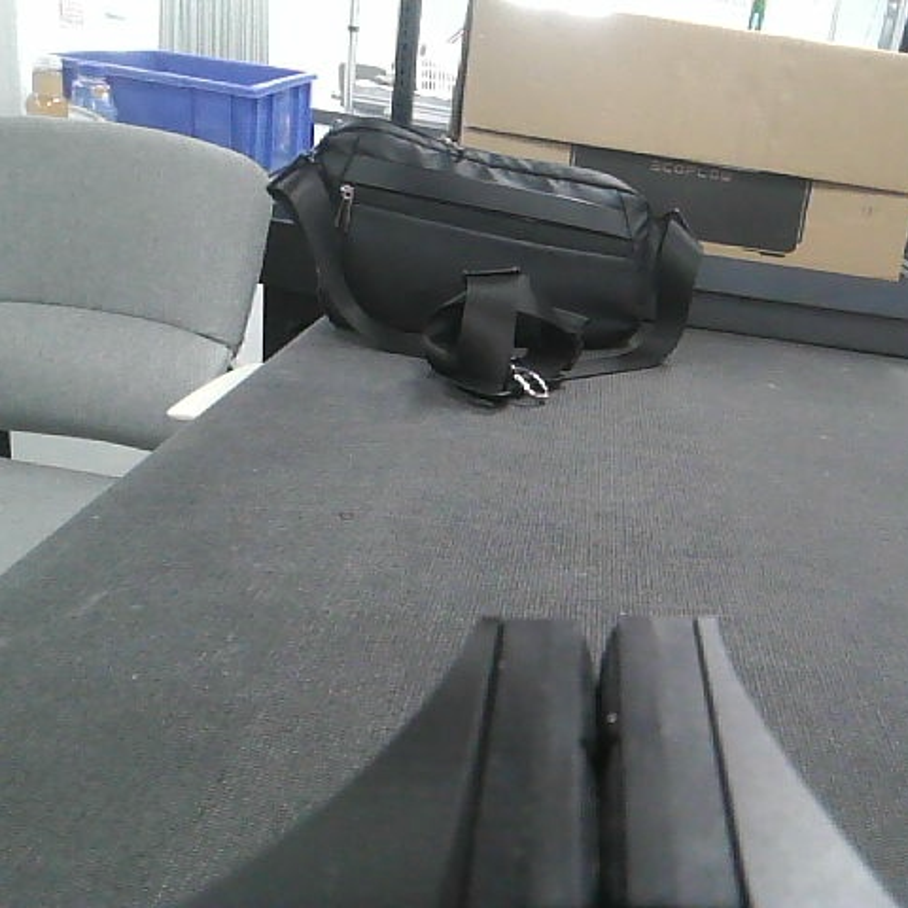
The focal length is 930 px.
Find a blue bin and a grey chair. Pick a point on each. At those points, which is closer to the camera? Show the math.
Blue bin: at (207, 112), depth ≈ 143.0 cm
Grey chair: at (110, 263), depth ≈ 117.2 cm
Comparison: 117.2 < 143.0
Closer: grey chair
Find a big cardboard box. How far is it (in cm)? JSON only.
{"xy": [698, 112], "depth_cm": 89.6}
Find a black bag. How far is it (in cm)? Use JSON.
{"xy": [488, 237], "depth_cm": 77.4}
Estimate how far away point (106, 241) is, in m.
1.170
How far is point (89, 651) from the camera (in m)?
0.357
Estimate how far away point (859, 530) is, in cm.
54.5
